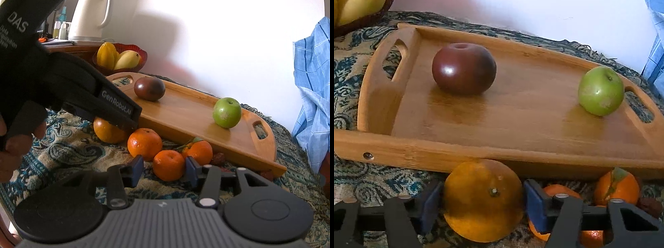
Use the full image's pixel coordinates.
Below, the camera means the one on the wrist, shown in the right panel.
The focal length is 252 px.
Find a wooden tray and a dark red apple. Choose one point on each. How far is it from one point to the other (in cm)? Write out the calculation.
Wooden tray: at (519, 155), depth ≈ 18.3 cm
Dark red apple: at (464, 69), depth ≈ 23.6 cm
Gap in the image plane ≈ 8.8 cm
Depth gap = 23.6 − 18.3 = 5.3 cm
Distance = √(gap in the image plane² + depth gap²) = √(8.8² + 5.3²) = 10.3 cm
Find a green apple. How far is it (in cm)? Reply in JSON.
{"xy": [600, 90], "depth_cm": 26.5}
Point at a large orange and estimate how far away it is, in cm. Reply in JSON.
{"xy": [483, 216], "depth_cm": 12.8}
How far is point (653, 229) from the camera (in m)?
0.069
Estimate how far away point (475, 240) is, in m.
0.134
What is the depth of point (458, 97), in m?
0.256
